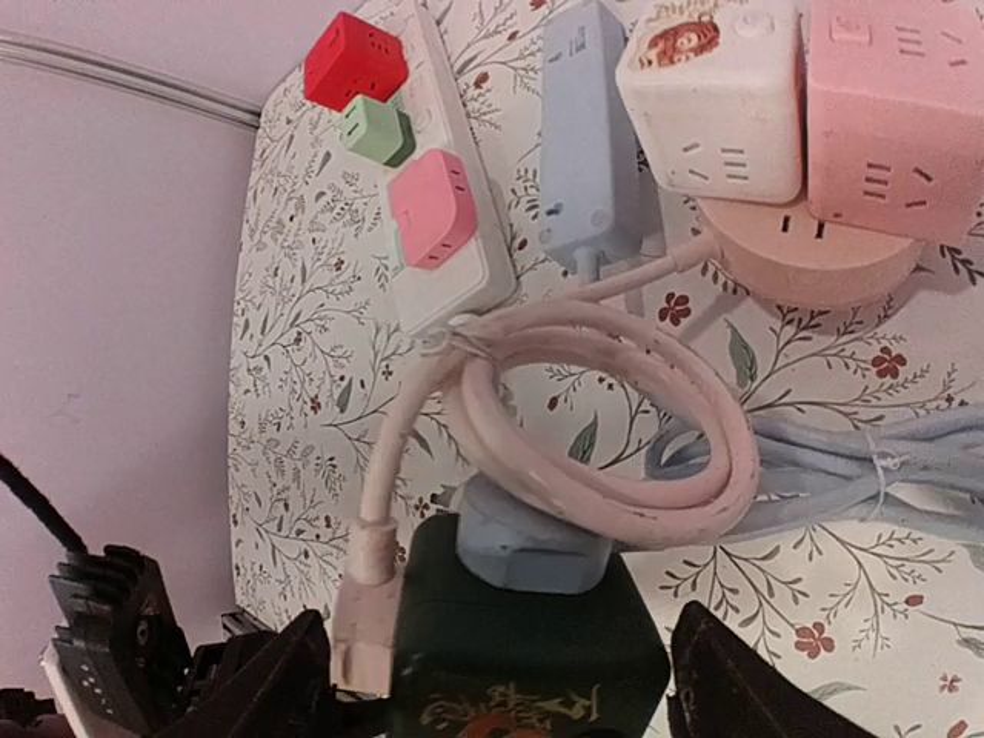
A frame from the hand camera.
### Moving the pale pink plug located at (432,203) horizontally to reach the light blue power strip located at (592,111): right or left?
right

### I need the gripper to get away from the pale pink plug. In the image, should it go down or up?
down

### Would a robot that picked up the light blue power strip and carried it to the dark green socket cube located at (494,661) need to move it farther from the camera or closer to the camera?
closer

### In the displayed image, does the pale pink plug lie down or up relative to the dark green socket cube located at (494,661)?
up

